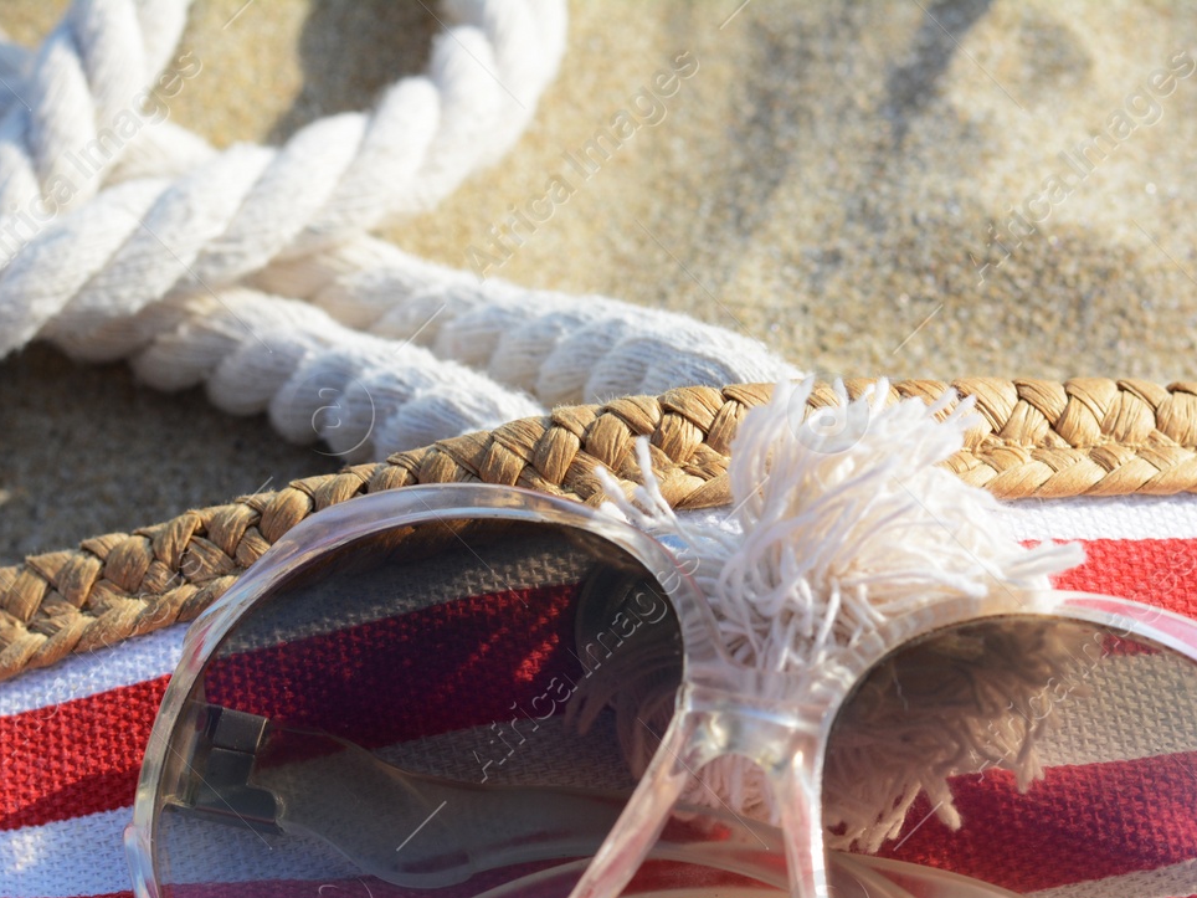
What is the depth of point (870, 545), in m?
0.419
